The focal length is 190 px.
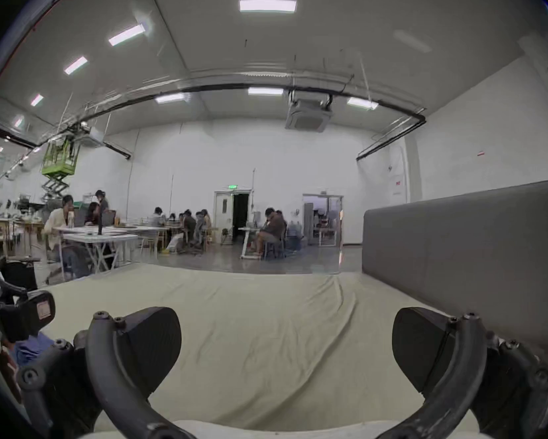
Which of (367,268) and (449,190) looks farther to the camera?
(449,190)

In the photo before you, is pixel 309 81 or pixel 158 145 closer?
pixel 309 81

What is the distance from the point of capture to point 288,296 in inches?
37.50

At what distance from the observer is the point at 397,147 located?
6.72m

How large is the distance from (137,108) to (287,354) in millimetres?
8982

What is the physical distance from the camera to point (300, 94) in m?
5.25

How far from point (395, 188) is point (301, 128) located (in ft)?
17.86

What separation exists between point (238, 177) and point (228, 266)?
172.32 inches

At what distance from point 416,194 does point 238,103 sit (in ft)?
25.89

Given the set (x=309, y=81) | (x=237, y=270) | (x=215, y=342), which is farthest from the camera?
(x=309, y=81)

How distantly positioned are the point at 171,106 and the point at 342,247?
888.7 centimetres

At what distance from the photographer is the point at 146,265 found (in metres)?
1.35

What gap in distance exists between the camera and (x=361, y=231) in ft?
24.11

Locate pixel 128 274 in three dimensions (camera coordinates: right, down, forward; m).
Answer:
(-1.021, 0.385, 1.033)

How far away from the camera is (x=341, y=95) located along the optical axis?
331.3cm

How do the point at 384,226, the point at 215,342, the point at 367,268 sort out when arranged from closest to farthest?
the point at 215,342 < the point at 384,226 < the point at 367,268

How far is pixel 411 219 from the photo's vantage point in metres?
0.83

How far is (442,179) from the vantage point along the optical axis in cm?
497.1

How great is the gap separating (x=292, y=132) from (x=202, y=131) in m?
3.86

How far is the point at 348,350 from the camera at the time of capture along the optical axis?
0.45m

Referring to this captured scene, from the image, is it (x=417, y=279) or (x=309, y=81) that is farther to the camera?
(x=309, y=81)

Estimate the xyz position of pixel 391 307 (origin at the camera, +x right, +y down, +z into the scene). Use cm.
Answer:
(53.7, 41.1, 69.8)

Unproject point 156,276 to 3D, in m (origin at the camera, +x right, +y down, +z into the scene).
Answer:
(-0.817, 0.392, 1.116)
